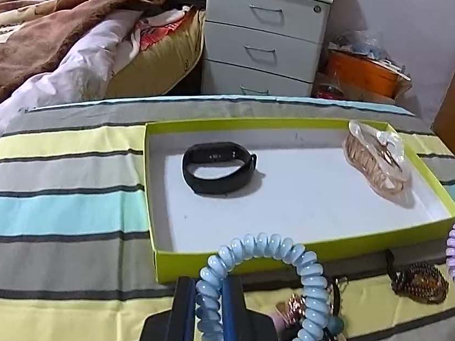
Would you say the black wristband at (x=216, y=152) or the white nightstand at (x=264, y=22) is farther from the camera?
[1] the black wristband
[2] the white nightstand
2
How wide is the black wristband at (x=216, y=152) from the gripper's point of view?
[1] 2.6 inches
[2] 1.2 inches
1
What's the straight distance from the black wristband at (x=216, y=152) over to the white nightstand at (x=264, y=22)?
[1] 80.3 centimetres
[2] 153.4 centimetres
1
